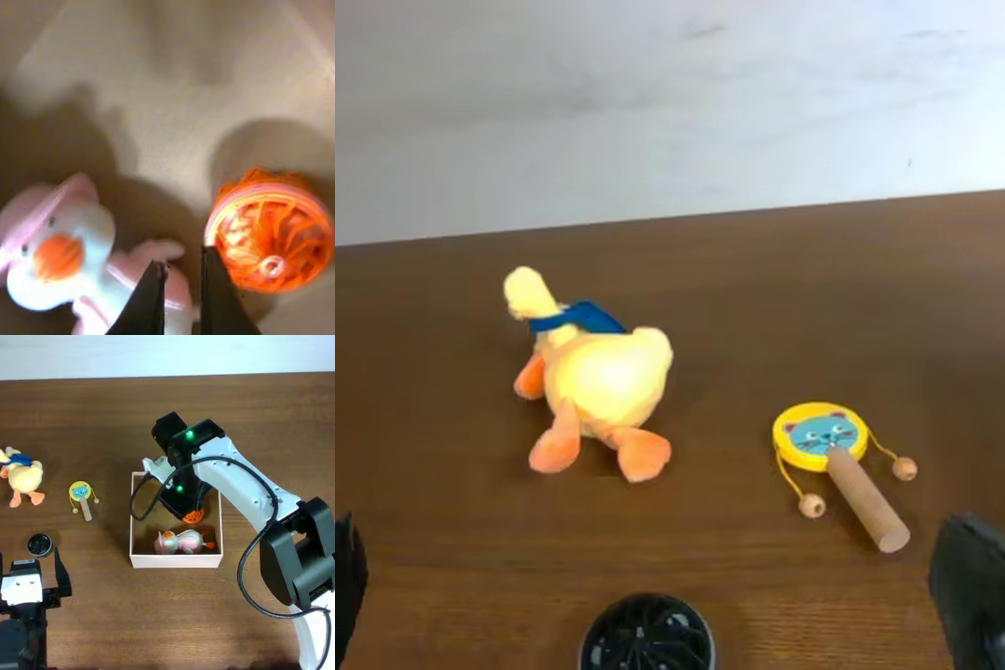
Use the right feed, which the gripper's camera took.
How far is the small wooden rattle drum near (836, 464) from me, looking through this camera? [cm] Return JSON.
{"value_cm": 30.7}
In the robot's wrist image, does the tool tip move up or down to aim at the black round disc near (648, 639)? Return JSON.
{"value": "down"}
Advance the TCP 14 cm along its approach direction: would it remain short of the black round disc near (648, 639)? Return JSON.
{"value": false}
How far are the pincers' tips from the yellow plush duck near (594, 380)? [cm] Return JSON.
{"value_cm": 24.0}
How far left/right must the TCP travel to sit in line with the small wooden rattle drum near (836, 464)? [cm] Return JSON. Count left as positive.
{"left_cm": -9.4}
